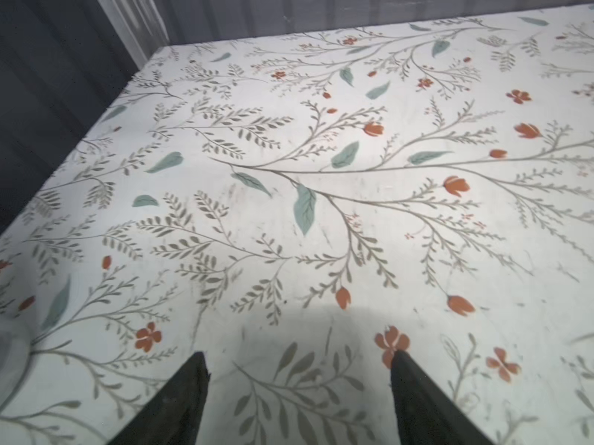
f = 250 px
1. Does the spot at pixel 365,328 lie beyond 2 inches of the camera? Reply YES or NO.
YES
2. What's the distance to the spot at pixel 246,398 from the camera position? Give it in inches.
The depth of the spot at pixel 246,398 is 4.5 inches.
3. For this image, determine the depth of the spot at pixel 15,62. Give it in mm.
Seen from the camera, the spot at pixel 15,62 lies at a depth of 236 millimetres.
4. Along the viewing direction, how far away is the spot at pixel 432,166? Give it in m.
The spot at pixel 432,166 sits 0.172 metres from the camera.
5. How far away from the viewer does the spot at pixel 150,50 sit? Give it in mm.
The camera sees the spot at pixel 150,50 at a depth of 372 millimetres.
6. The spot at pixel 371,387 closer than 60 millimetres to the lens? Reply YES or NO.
NO
